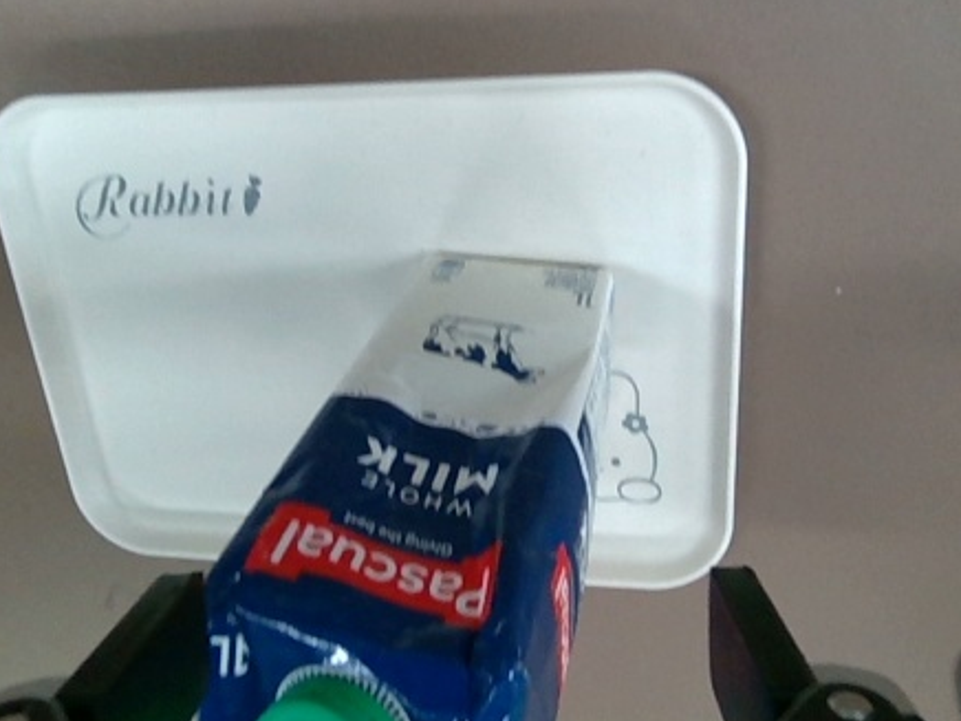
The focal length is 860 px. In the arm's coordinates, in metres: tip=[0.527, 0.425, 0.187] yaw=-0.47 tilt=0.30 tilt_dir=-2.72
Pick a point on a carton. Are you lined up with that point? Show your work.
Carton: at (433, 534)
Spot straight below the gripper: (539, 358)
Error right in the picture ≈ -0.012 m
Error up in the picture ≈ -0.009 m
Picture right, in the arm's axes = (cos(yaw), sin(yaw)) = (cos(-0.47), sin(-0.47)) = (0.892, -0.453)
Picture up, in the arm's axes = (-sin(yaw), cos(yaw)) = (0.453, 0.892)
Move = error right · picture right + error up · picture up = -0.012 · (0.892, -0.453) + (-0.009) · (0.453, 0.892) = (-0.015, -0.003) m
Goal = tip + move = (0.527, 0.425) + (-0.015, -0.003) = (0.512, 0.422) m
Length of the move = √((-0.015)² + (-0.003)²) = 0.015 m
Lined up (within 0.02 m)? 0.015 < 0.02, so yes
